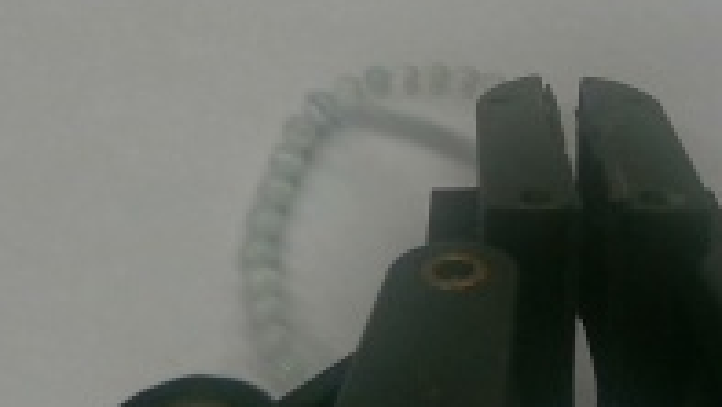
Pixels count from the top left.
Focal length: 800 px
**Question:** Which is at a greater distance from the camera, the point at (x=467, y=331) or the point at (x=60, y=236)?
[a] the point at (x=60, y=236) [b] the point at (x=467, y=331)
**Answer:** [a]

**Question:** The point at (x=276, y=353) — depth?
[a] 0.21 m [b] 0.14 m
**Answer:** [b]

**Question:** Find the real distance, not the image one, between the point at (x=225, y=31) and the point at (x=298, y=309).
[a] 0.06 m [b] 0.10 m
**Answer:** [a]

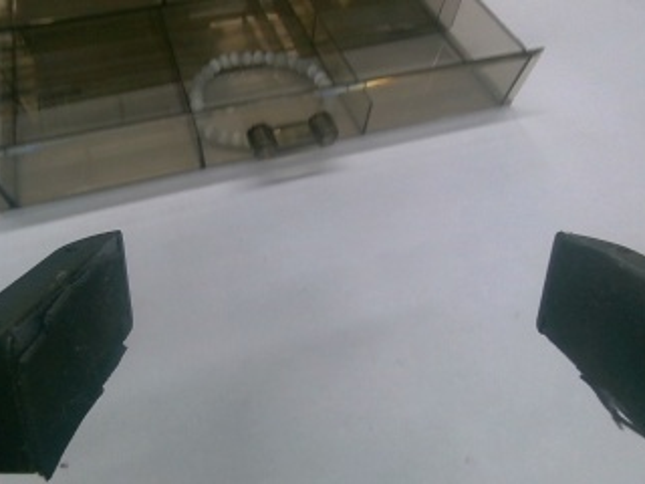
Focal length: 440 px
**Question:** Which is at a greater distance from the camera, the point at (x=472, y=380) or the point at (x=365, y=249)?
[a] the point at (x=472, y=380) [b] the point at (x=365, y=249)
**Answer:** [b]

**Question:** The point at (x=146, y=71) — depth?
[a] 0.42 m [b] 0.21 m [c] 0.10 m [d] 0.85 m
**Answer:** [b]

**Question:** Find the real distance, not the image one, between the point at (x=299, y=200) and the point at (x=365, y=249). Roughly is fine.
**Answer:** 0.03 m

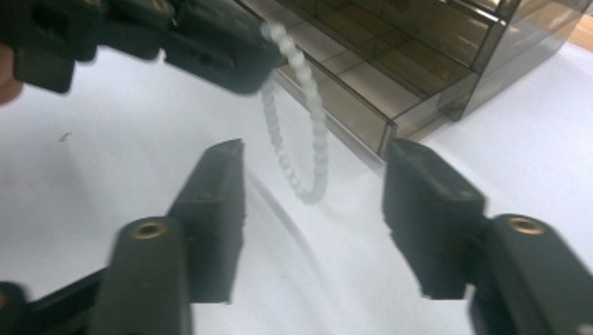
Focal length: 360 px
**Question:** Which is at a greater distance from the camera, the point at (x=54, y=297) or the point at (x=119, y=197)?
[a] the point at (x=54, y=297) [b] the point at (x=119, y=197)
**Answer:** [b]

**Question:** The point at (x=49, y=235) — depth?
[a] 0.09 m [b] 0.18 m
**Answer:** [b]

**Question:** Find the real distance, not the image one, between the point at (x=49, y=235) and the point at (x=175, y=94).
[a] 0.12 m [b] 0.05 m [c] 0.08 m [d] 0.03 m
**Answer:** [a]

